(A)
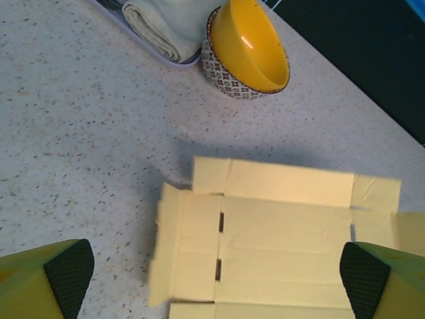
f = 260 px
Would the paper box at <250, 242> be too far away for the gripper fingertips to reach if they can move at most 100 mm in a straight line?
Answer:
Yes
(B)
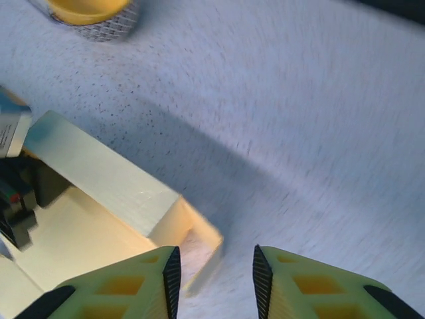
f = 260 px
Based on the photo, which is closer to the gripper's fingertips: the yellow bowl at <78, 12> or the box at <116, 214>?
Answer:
box
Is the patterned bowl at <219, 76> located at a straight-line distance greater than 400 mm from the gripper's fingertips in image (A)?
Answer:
No
